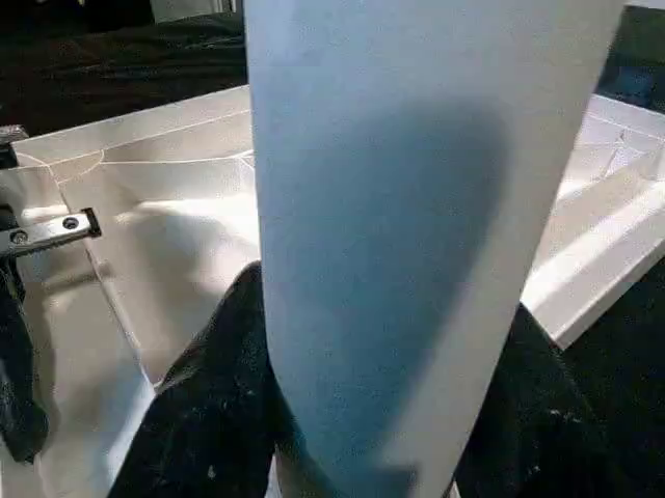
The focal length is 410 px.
Let me know the depth of the upright leg at column 405, row 228.
Options: 16.9 inches | 2.0 inches | 4.1 inches | 8.3 inches
2.0 inches

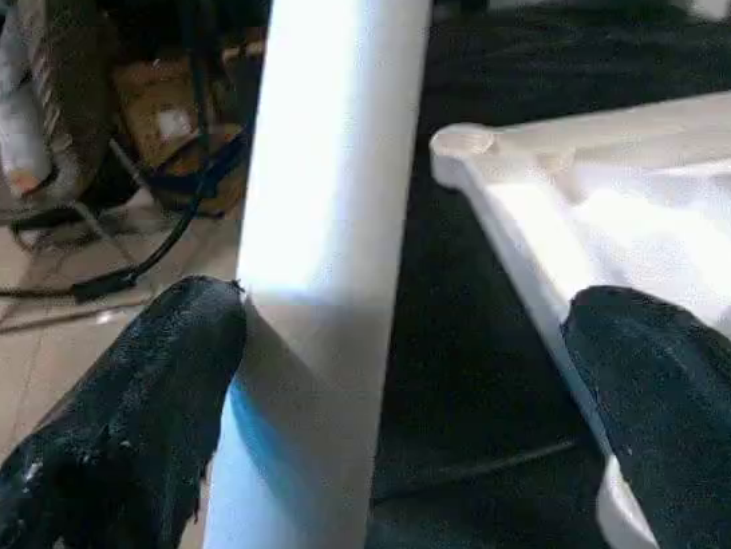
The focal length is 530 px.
Let me know the depth of the spot at column 261, row 442.
Options: 2.4 inches | 3.9 inches
3.9 inches

